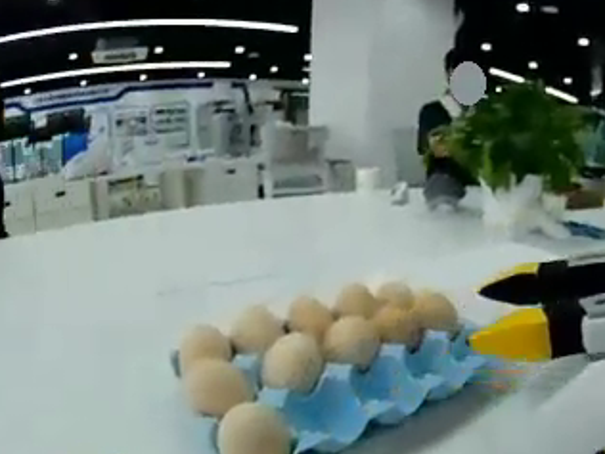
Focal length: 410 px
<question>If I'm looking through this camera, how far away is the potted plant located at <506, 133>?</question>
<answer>0.753 m</answer>
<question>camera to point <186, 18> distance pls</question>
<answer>4.776 m</answer>
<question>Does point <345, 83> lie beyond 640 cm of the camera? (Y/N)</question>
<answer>N</answer>
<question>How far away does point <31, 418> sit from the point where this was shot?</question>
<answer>0.246 m</answer>
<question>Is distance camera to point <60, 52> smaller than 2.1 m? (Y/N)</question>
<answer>N</answer>
